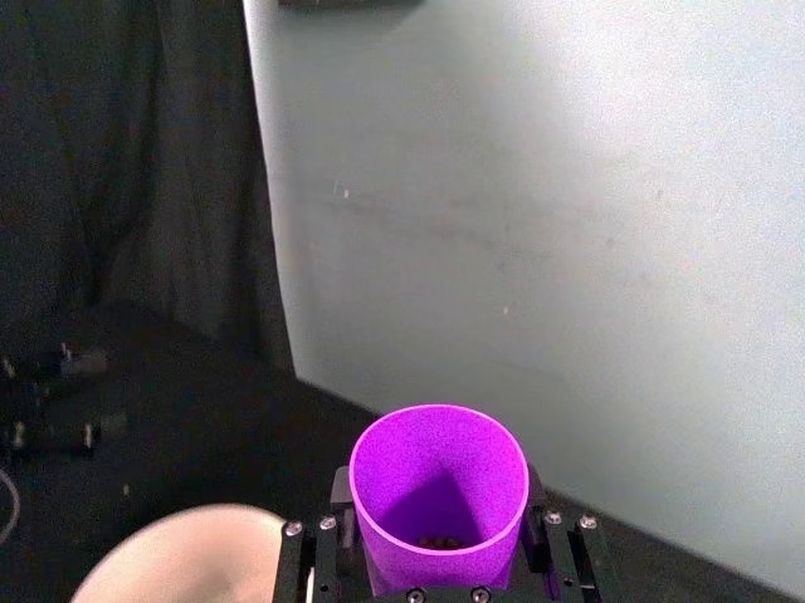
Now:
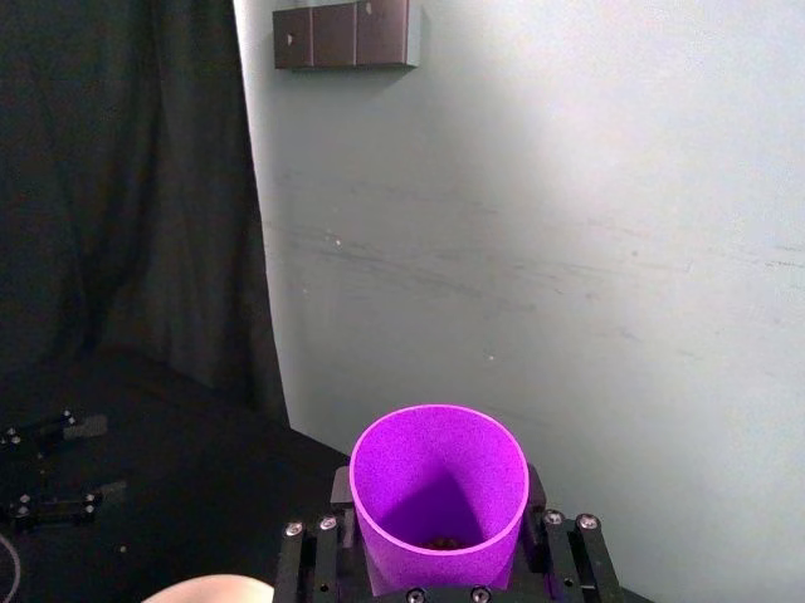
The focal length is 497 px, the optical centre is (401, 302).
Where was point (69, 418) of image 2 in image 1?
[66, 353]
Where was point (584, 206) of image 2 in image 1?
[606, 144]
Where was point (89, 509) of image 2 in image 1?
[88, 441]
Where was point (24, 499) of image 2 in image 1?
[19, 428]
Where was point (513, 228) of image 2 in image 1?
[530, 170]
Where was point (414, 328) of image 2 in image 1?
[425, 281]
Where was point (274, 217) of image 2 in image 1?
[280, 169]
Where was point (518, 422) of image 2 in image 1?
[532, 377]
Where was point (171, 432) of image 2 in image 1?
[175, 381]
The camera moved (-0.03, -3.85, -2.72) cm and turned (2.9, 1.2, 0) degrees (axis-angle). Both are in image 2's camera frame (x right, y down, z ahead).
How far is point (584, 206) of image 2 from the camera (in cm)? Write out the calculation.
In image 1: (606, 144)
Lens distortion: small
With the camera's turn undone = (606, 144) rotated by (-2.9, -1.2, 0) degrees = (591, 172)
Shift in y = 172 − 206 = -34 px
Pixels from centre = 172 − 302 = -130 px
Depth = (focal length × move down − pixels from centre × move ahead) / shift = (497 × (-3.85) − (-130) × (-2.72)) / (-34) = (-1913.45 − 353.6) / (-34) = -2267.05 / (-34) = 66.7 cm
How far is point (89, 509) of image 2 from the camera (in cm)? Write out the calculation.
In image 1: (88, 441)
Lens distortion: small
With the camera's turn undone = (88, 441) rotated by (-2.9, -1.2, 0) degrees = (68, 471)
Shift in y = 471 − 509 = -38 px
Pixels from centre = 471 − 302 = 169 px
Depth = (focal length × move down − pixels from centre × move ahead) / shift = (497 × (-3.85) − 169 × (-2.72)) / (-38) = (-1913.45 − (-459.68)) / (-38) = -1453.77 / (-38) = 38.3 cm
